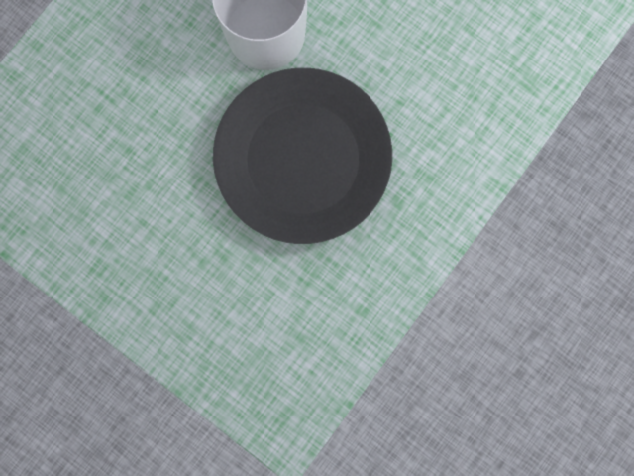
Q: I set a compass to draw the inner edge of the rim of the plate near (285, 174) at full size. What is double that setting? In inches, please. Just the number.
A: 7.3
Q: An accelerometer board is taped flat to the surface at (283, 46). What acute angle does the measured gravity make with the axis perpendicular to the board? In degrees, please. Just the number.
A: 88
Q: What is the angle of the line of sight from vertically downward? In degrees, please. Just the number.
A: 7
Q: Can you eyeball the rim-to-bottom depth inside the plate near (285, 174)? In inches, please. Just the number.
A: 0.7
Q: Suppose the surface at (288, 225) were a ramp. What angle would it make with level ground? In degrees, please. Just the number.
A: 30
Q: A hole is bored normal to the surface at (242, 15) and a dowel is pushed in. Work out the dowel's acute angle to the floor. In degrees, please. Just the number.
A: 90
